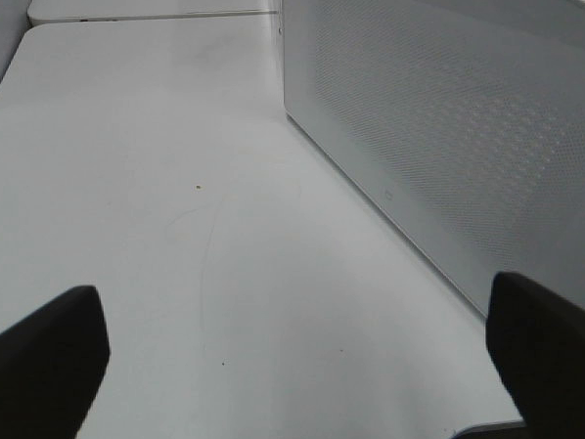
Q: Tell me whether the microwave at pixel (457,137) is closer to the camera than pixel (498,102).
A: no
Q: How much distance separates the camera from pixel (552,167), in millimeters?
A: Its depth is about 261 mm.
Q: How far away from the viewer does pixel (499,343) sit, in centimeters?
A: Around 11.7 cm.
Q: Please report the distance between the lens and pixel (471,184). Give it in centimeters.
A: About 32.3 cm.
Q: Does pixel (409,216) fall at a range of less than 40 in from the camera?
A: yes
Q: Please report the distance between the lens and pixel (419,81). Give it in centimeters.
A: I'd estimate 32.2 cm.
